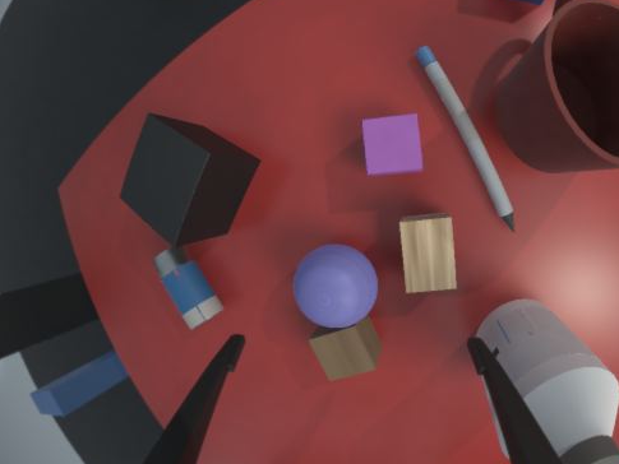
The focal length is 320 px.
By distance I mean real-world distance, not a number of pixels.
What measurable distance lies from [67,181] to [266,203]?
0.964 feet

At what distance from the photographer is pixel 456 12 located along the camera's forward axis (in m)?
0.163

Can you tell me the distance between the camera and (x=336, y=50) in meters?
0.195

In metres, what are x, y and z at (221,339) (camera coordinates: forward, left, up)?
(0.261, 0.078, -0.094)

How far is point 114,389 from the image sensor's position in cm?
169.6

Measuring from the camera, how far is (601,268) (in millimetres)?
154

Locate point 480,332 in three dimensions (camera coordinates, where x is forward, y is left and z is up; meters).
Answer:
(0.184, -0.112, -0.070)

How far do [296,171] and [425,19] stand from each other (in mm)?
140

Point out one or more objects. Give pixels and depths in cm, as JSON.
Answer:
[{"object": "ball", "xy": [335, 286], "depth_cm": 16.6}, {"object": "bottle", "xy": [559, 390], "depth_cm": 9.0}, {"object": "cube", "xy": [186, 180], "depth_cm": 17.3}, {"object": "battery", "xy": [186, 286], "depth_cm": 22.7}, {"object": "block", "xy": [428, 253], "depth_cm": 16.4}, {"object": "pen", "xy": [467, 134], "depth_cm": 16.7}]

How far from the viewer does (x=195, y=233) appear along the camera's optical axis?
19.9 cm

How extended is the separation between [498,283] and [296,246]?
141 mm

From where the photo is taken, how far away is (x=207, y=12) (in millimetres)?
1093

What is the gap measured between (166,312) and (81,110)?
1.850m

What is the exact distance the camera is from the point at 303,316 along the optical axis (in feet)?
0.757

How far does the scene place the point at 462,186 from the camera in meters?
0.181
